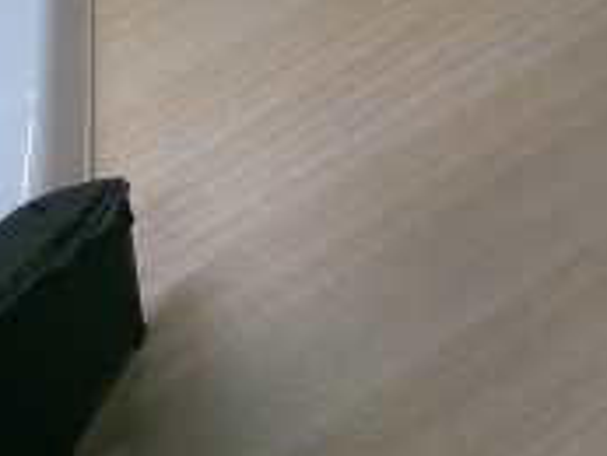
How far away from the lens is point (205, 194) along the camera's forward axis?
0.363 feet

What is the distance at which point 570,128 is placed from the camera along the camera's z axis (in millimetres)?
110

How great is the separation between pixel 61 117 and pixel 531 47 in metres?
0.07

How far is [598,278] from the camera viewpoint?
10.0 centimetres

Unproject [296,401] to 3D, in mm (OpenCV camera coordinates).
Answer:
(-1, 22, 98)

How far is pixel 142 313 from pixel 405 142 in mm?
44

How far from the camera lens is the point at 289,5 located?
0.12m

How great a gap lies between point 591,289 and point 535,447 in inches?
0.88

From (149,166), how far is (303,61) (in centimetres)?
2.8

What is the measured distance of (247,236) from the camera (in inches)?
4.23

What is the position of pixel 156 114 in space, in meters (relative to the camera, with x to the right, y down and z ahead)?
(-0.022, -0.017, 0.117)

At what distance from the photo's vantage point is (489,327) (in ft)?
0.33

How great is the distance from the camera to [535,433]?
0.09 metres

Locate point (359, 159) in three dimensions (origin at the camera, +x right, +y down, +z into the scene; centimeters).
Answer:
(0.8, -1.0, 11.0)

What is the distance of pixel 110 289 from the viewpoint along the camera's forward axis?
82mm

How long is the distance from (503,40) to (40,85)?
0.07m

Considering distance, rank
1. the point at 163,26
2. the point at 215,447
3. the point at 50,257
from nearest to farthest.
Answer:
the point at 50,257 < the point at 215,447 < the point at 163,26

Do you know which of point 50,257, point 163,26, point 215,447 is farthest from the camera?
point 163,26

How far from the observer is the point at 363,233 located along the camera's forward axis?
10.6 centimetres

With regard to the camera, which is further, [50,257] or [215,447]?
[215,447]

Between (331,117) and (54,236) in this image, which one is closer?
(54,236)

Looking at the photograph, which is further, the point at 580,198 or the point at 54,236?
the point at 580,198
